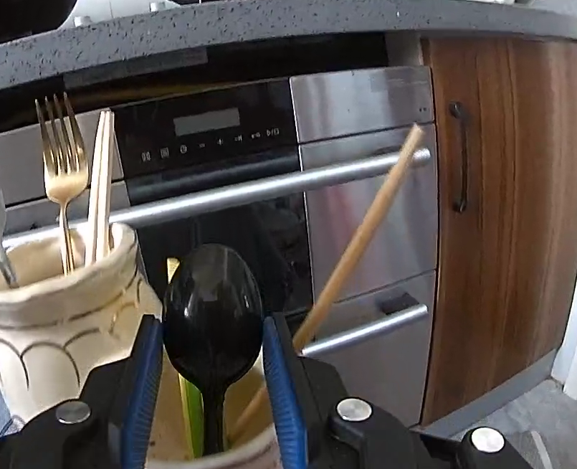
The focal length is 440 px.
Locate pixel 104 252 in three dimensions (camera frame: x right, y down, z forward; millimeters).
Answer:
(-87, 9, 196)

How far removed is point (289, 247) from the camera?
20.14 inches

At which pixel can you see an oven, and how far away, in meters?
[215,154], 0.450 meters

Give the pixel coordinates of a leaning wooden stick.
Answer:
(365, 240)

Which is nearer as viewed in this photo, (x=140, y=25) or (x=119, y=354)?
(x=119, y=354)

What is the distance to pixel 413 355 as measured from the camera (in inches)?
25.70

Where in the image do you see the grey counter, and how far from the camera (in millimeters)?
(287, 25), 408 millimeters

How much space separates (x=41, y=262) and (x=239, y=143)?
11.41 inches

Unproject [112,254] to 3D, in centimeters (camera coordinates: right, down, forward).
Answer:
(-6.9, 0.8, 16.6)

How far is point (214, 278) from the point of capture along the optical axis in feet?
0.40

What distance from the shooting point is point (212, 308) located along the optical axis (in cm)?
11.8

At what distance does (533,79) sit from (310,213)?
44.4cm

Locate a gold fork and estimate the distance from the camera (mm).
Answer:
(61, 154), 216 mm

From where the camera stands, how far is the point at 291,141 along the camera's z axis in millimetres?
477

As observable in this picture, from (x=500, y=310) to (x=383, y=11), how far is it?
534mm

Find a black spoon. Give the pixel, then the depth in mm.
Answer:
[213, 312], 118 mm

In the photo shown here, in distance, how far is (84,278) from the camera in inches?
5.91

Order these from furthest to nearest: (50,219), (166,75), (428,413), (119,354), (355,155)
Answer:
(428,413)
(355,155)
(166,75)
(50,219)
(119,354)

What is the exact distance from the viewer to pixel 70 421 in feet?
0.23

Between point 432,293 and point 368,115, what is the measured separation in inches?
11.10

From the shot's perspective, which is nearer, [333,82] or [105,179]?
[105,179]

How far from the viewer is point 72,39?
334 millimetres
